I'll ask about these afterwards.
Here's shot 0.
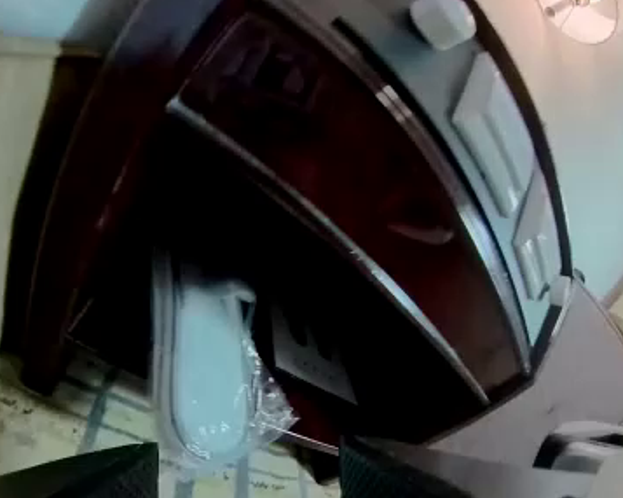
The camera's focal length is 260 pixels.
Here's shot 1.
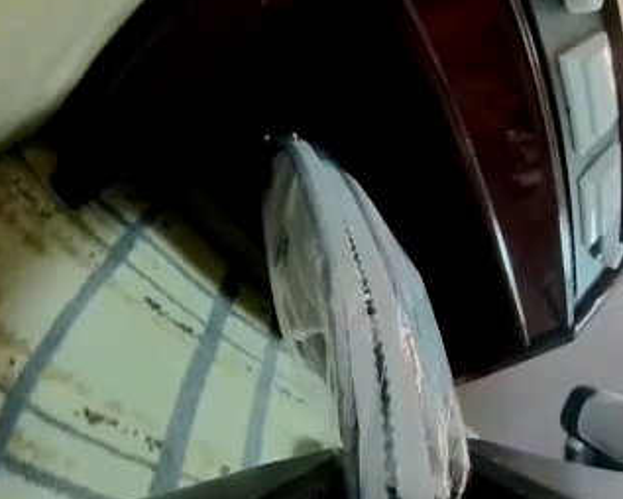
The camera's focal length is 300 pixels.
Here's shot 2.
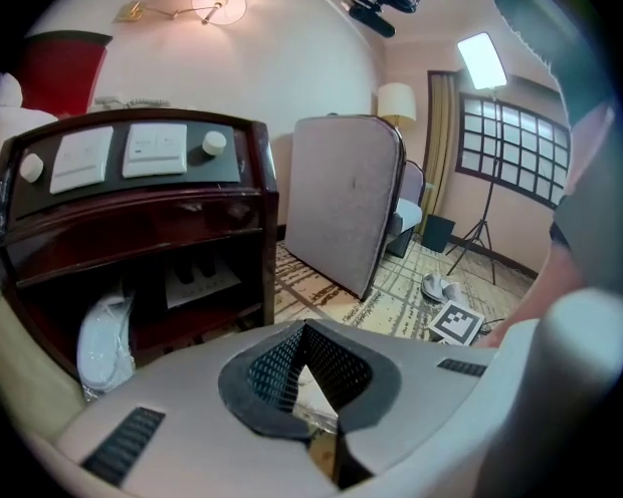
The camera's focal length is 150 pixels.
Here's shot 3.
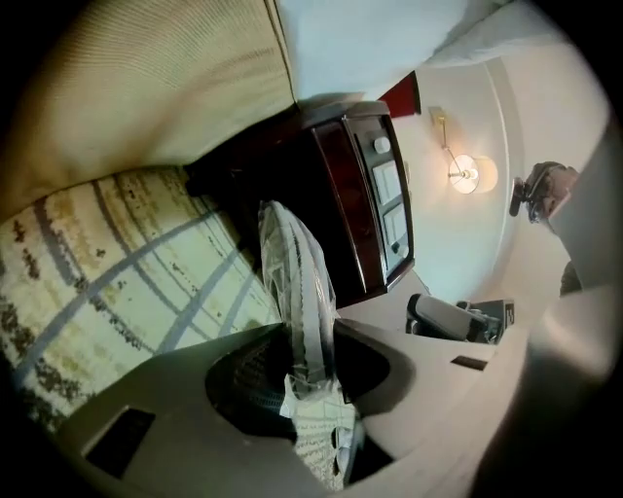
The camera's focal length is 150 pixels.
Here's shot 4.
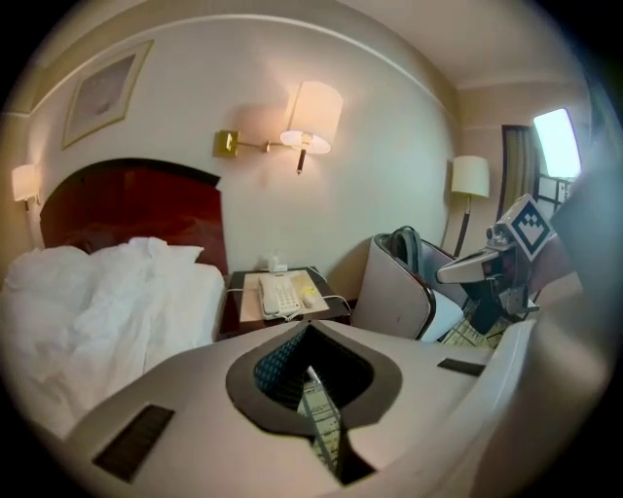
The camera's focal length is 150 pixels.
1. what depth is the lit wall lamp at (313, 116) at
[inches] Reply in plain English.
Estimated at 19.0 in.
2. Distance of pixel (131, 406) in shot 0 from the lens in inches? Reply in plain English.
Estimated at 8.9 in.
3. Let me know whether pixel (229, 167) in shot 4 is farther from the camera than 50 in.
no
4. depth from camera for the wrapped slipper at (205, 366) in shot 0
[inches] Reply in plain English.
Somewhere near 6.7 in.
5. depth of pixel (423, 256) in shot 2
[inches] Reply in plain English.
Maybe 43.1 in.
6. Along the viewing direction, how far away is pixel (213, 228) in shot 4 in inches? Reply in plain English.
The camera is 27.2 in from pixel (213, 228) in shot 4.
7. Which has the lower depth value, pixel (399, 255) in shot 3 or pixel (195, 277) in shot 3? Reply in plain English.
Pixel (195, 277) in shot 3, by the look of it.
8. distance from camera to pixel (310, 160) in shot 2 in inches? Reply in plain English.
About 23.6 in.
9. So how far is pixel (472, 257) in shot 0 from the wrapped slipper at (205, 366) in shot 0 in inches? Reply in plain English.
Approximately 8.0 in.
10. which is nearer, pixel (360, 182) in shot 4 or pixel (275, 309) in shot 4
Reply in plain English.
Pixel (275, 309) in shot 4, by the look of it.
